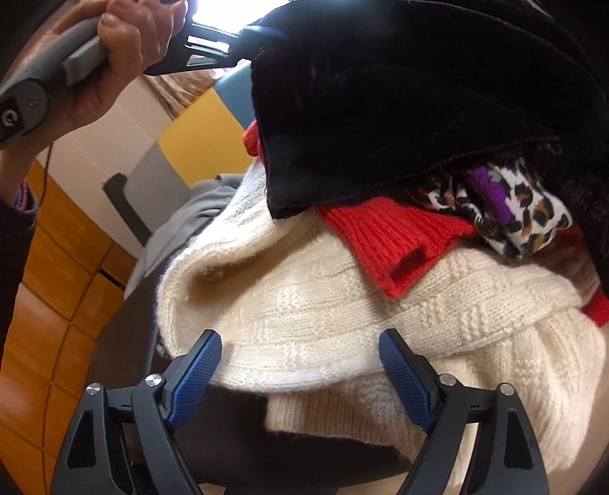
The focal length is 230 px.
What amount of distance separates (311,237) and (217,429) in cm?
21.3

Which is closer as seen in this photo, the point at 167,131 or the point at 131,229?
the point at 167,131

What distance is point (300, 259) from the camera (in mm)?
142

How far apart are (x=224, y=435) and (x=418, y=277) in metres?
0.225

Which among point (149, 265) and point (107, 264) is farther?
point (107, 264)

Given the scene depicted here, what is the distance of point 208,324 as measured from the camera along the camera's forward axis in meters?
0.140

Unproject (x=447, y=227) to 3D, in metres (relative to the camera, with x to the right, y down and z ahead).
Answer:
(0.068, -0.018, 0.093)

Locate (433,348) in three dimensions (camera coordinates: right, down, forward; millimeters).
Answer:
(58, 36, 86)

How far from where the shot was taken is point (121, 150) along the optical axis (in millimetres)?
978

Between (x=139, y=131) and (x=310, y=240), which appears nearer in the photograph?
(x=310, y=240)

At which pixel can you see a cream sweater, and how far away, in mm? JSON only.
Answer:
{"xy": [343, 324], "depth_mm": 113}

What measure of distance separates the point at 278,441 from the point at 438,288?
0.551ft

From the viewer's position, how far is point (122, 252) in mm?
1393

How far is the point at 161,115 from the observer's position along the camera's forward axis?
0.933 m

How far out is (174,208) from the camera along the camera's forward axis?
1.085m

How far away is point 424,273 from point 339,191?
0.064 meters

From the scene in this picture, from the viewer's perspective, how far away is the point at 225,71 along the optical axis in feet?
2.649

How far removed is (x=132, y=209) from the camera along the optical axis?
1.106 metres
